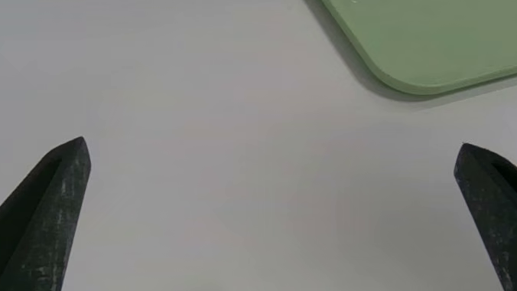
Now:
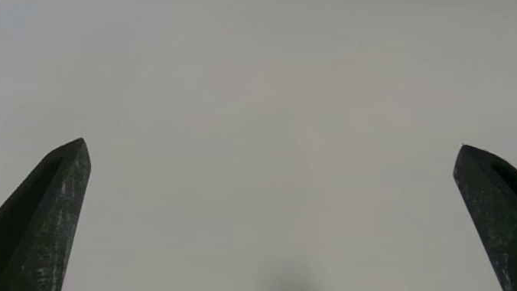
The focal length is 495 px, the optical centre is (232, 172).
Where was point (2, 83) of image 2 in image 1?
out of view
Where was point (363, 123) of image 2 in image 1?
[159, 133]
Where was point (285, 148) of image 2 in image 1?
[94, 173]
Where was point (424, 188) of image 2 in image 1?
[215, 187]
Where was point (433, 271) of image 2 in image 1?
[228, 262]
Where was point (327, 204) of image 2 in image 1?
[138, 222]
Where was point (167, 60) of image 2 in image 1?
out of view
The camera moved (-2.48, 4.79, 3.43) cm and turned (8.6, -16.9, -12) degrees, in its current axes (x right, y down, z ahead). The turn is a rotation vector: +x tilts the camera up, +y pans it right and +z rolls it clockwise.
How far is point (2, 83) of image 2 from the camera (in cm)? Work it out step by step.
Match in image 1: out of view, so can't triangulate
Depth by eye ~ 32.3 cm
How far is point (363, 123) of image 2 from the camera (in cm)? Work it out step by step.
Match in image 1: (159, 133)
Lens distortion: small
With the camera's turn undone = (159, 133) rotated by (-8.6, 16.9, 12) degrees = (307, 208)
Parallax in y = 208 - 123 = 85 px
Pixels from centre = 208 - 172 = 36 px
Depth = (focal length * move down - pixels from centre * move ahead) / parallax = (495 * 4.79 - 36 * 3.43) / 85 = (2371.05 - 123.48) / 85 = 2247.57 / 85 = 26.4 cm
